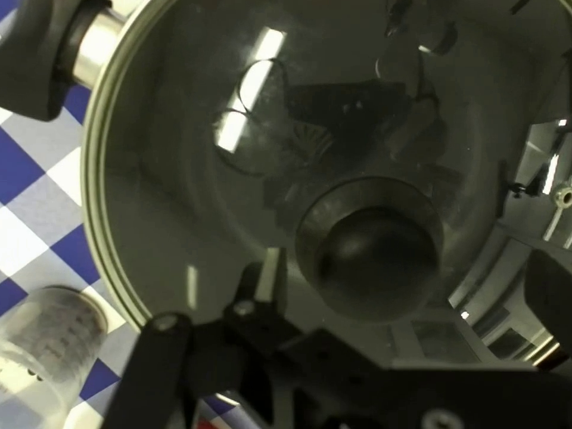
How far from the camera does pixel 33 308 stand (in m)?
0.34

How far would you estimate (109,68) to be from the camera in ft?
0.59

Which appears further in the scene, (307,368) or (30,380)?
(30,380)

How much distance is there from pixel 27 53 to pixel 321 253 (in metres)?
0.14

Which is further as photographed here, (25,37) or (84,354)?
(84,354)

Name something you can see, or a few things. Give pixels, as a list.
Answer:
- lid [363, 158]

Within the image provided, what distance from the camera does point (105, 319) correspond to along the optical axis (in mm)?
369

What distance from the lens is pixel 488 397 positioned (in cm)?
8.5

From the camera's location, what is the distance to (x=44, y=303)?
13.48 inches

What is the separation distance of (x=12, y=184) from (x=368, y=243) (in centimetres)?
28.5

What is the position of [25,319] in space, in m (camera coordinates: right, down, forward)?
(-0.182, 0.074, 0.324)

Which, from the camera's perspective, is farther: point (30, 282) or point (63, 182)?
point (30, 282)

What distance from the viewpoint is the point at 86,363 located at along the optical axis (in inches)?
13.18

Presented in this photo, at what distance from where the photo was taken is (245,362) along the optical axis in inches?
4.49

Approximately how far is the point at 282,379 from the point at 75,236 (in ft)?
0.96

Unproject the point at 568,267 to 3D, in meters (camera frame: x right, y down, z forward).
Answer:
(0.090, 0.017, 0.133)

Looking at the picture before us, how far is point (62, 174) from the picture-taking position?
1.058 ft

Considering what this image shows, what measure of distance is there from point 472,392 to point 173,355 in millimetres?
64
